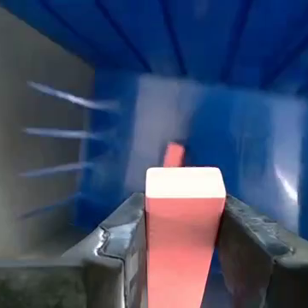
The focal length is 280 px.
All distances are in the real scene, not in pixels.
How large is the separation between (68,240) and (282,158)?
0.731ft

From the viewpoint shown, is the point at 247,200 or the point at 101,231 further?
the point at 247,200

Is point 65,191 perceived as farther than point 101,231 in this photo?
Yes

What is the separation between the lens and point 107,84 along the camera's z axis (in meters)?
0.289

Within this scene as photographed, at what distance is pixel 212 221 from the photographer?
8.6cm

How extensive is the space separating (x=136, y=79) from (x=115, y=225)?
0.230 m

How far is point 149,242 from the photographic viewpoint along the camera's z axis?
9.0 cm

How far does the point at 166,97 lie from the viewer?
0.919 ft

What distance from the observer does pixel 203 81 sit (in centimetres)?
26.8

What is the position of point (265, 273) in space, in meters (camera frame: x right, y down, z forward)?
(0.025, 0.026, 0.060)

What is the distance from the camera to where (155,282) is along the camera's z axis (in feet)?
0.337

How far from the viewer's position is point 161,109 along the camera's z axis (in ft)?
0.923

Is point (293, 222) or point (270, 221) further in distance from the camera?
point (293, 222)

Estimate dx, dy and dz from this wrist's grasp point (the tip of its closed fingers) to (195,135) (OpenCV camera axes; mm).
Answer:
(31, -37, 167)

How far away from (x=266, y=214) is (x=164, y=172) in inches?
8.41

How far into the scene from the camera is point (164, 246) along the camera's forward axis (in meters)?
0.092

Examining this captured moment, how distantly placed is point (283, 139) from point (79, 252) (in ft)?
0.814

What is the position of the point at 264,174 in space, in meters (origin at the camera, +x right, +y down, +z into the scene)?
(0.107, 0.019, 0.266)

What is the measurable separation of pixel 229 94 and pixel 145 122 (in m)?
0.087

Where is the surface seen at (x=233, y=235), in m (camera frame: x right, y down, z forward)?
(0.023, 0.023, 0.078)

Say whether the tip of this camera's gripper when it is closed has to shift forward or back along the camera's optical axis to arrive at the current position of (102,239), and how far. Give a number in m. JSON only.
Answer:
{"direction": "back", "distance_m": 0.043}

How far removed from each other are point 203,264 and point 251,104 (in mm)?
204

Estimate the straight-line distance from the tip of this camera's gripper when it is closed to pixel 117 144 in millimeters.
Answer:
187

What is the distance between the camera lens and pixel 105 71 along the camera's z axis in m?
0.289

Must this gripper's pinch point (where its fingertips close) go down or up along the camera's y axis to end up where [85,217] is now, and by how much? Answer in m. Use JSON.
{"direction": "down", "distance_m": 0.050}
